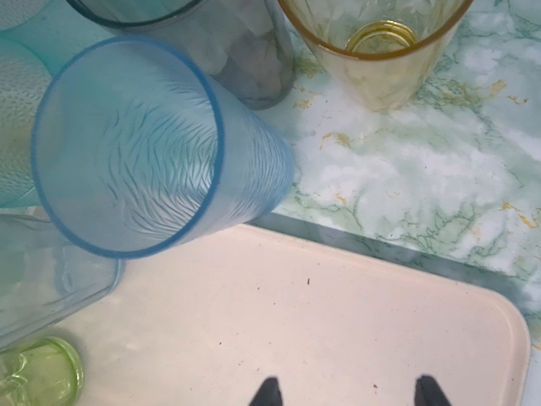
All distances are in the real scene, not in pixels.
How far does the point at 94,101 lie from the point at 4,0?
0.074 metres

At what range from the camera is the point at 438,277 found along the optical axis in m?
0.238

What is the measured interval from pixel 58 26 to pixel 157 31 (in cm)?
8.7

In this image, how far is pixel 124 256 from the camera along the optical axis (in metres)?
0.162

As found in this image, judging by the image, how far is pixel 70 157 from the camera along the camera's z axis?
186 millimetres

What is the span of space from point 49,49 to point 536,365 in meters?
0.341

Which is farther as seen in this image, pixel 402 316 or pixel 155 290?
pixel 155 290

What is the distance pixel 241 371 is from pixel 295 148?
16.2 centimetres

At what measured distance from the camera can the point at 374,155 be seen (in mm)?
264

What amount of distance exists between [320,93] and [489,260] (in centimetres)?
16.7

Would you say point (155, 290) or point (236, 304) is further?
point (155, 290)

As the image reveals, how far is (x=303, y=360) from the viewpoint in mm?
280

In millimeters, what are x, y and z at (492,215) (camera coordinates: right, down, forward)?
(156, 9, 239)

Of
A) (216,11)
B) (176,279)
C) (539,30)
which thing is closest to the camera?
(216,11)

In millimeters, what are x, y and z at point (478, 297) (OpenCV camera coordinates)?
(144, 61, 238)

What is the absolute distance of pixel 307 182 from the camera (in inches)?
11.04

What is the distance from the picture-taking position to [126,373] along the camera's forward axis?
32.4 cm

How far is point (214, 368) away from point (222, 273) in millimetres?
67

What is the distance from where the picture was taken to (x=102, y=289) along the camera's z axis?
0.310 m

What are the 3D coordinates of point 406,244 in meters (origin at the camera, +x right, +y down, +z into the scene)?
(0.100, 0.028, 0.258)

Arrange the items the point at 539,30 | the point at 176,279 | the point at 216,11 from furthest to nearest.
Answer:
the point at 176,279, the point at 539,30, the point at 216,11

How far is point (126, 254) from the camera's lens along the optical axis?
0.532 ft

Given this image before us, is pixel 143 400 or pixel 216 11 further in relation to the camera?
pixel 143 400
